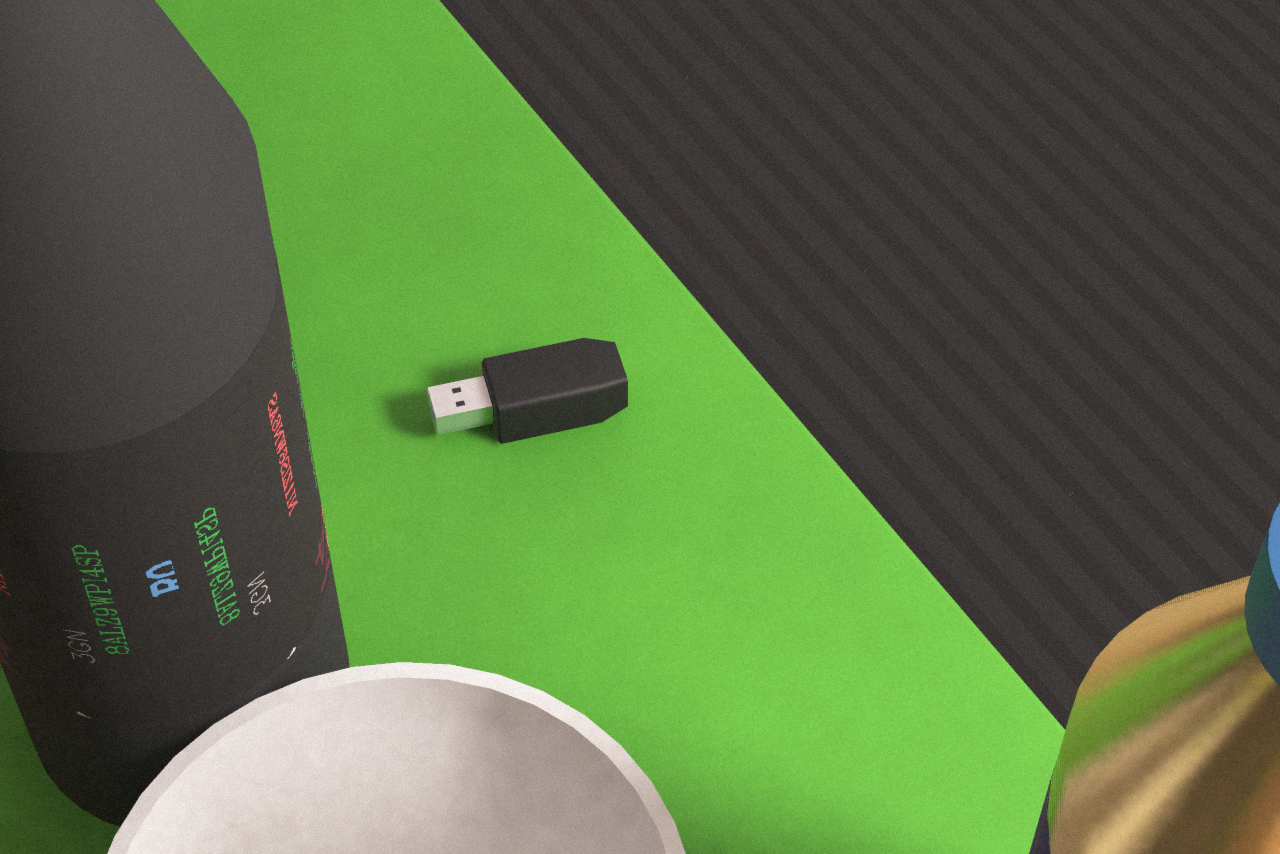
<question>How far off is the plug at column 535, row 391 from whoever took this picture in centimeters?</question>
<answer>approximately 46.9 centimetres</answer>
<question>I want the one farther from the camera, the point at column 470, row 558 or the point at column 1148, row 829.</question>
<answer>the point at column 470, row 558</answer>
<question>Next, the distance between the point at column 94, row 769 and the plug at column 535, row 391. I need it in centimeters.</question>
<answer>approximately 11.7 centimetres</answer>
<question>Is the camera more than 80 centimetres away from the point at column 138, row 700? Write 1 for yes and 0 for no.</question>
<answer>0</answer>
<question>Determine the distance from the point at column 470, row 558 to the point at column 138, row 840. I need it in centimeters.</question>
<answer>approximately 10.0 centimetres</answer>
